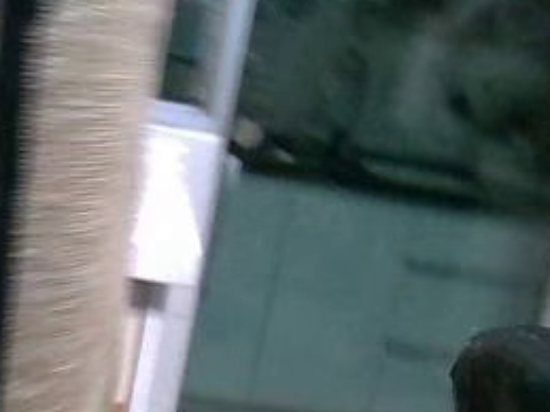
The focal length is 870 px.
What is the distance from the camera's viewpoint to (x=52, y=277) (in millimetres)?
215

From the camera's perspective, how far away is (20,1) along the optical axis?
0.638 ft

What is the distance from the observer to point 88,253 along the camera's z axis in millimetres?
227

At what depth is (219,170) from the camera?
3.750ft

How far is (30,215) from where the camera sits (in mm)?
207

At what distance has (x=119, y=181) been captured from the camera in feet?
0.767
